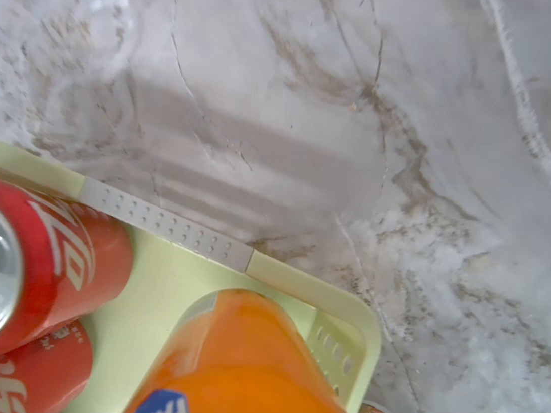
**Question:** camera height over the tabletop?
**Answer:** 23.0 centimetres.

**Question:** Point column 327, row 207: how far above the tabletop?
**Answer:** 0.0 centimetres.

